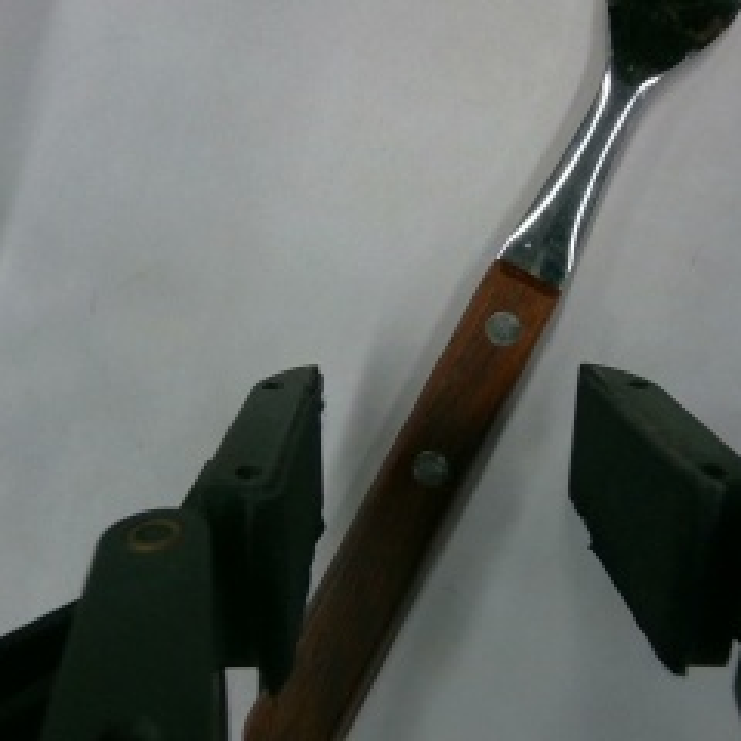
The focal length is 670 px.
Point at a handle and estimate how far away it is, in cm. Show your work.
Position in the image: (365, 591)
Endpoints: (369, 496), (437, 532)
Size in the image = √((437 − 369)² + (532 − 496)²) = 77 px
Physical size ≈ 1.3 cm
Distance = focal length × physical size / size in the image = 670 × 1.3 / 77 = 11.3 cm
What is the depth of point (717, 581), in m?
0.070
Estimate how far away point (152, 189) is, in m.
0.127
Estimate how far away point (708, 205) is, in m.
0.120
